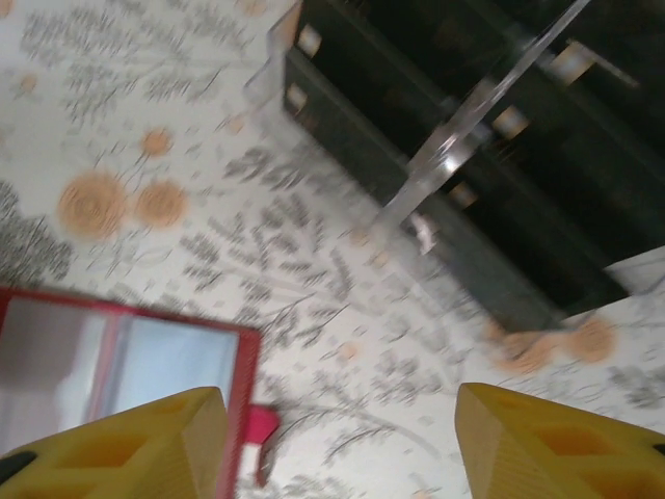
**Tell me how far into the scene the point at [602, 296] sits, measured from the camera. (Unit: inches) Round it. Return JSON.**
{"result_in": 7}

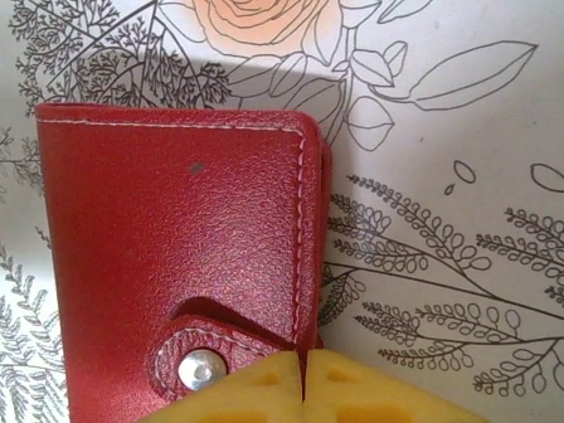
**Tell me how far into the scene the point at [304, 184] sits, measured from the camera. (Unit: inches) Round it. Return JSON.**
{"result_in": 3}

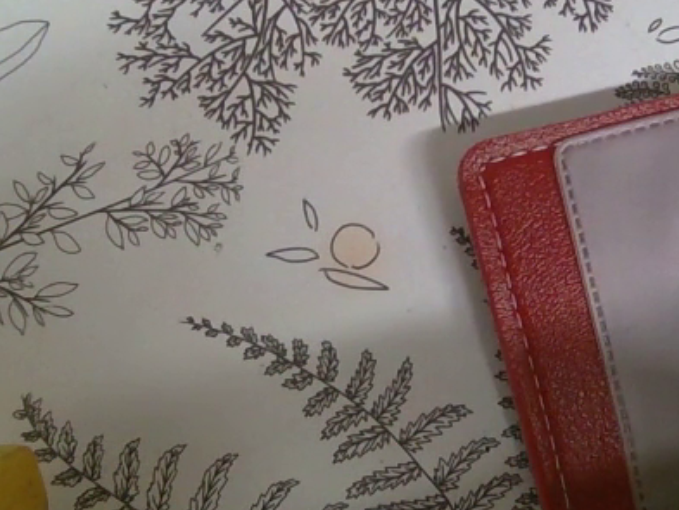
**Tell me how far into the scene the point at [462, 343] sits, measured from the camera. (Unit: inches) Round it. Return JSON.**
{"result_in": 4}

